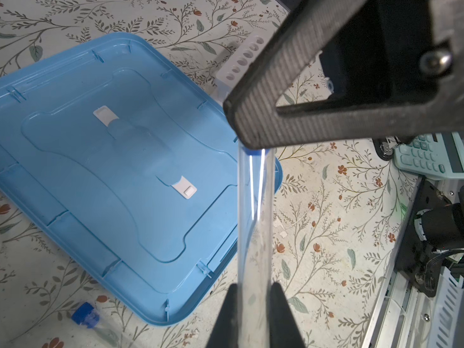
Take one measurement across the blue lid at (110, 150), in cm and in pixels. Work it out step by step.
Actual size ≈ 33.8 cm
Opposite edges: (22, 69), (230, 259)
Size in the image = √((230 - 22)² + (259 - 69)²) = 282 px
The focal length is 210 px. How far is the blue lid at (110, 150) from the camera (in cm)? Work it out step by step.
Distance = focal length × actual size / size in the image = 210 × 33.8 / 282 = 25.2 cm
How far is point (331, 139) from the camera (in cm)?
7.5
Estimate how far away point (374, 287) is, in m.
0.312
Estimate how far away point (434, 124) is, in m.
0.070
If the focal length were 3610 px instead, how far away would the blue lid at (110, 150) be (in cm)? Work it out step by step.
Distance = focal length × actual size / size in the image = 3610 × 33.8 / 282 = 432.7 cm
